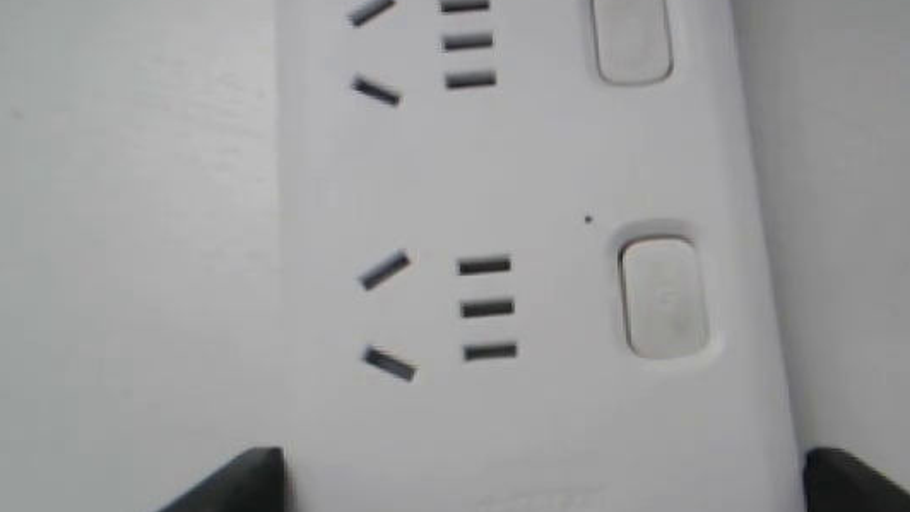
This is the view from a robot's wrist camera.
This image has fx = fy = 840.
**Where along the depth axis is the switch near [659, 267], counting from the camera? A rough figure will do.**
About 0.12 meters

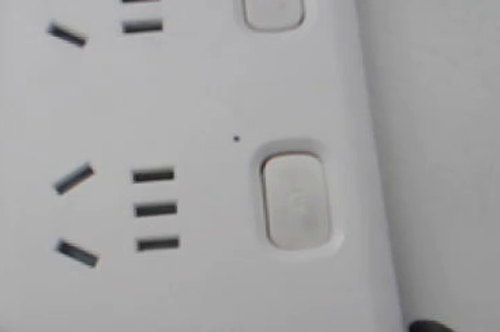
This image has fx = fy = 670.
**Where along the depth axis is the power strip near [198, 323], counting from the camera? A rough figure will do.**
About 0.11 meters

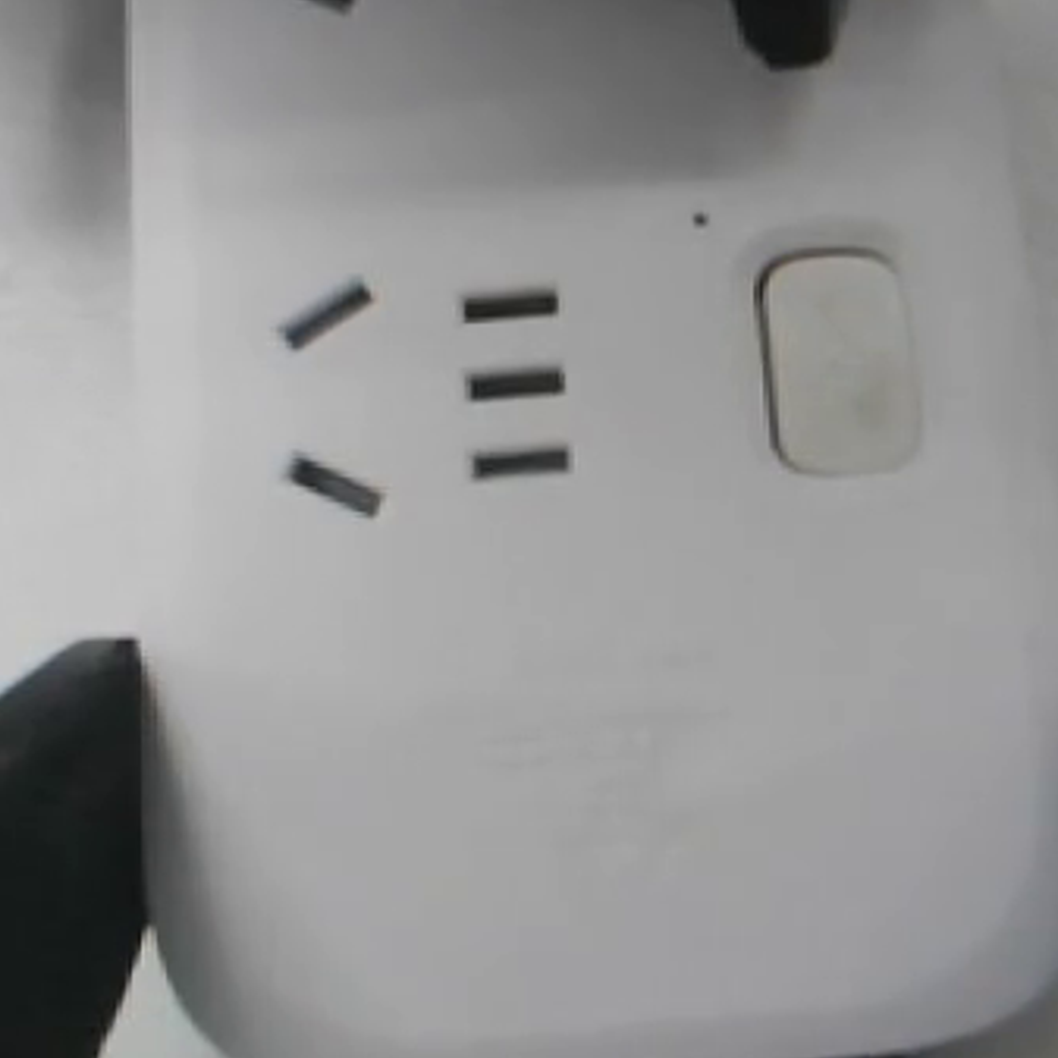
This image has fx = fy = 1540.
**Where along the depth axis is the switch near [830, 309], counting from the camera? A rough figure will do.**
About 0.11 meters

